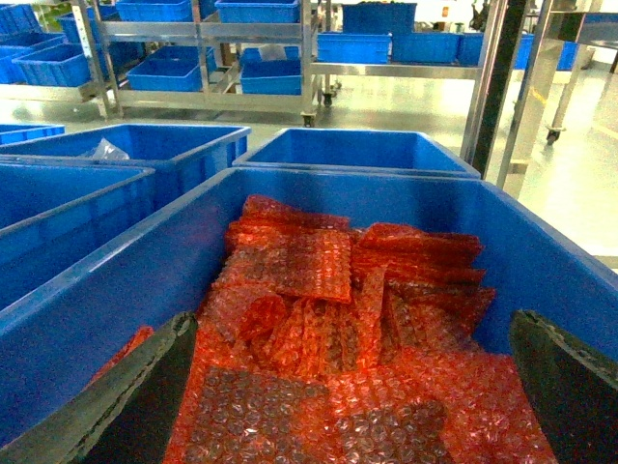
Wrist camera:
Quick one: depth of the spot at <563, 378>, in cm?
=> 8.2 centimeters
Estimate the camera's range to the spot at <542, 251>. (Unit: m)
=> 0.343 meters
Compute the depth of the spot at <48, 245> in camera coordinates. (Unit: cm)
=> 36.5 centimeters
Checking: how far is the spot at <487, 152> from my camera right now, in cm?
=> 79.2 centimeters
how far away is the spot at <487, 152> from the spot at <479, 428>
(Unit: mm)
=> 688 millimeters
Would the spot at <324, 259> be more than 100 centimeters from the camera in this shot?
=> no
